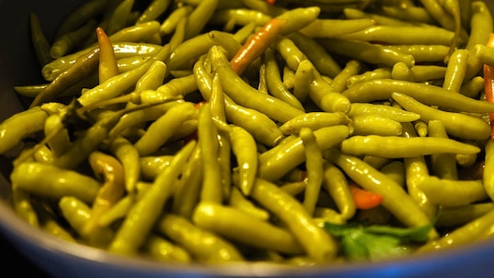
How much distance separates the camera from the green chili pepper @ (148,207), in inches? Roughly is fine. The green chili pepper @ (148,207) has a depth from the camera of 15 in.
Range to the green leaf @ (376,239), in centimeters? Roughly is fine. The estimated depth of the green leaf @ (376,239) from the camera is 39 cm.
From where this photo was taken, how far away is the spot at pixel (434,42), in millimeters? Along the camera's viewing axis, the spot at pixel (434,42) is 524 mm out.
